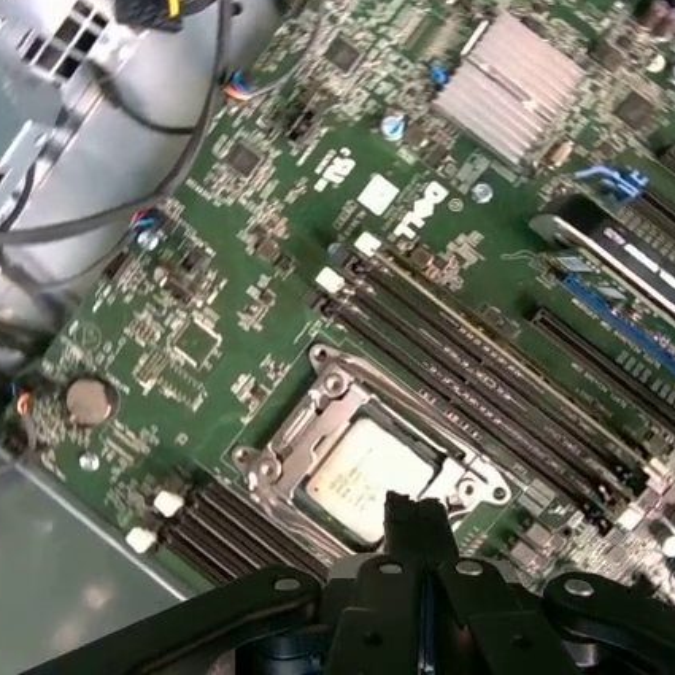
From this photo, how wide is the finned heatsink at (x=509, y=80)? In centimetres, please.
4.4

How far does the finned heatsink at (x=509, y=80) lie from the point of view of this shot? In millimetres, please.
245

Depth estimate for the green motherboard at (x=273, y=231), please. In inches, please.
10.5

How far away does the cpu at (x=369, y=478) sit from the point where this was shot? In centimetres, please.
26.4

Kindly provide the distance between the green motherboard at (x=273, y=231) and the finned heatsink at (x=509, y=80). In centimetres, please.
11.3

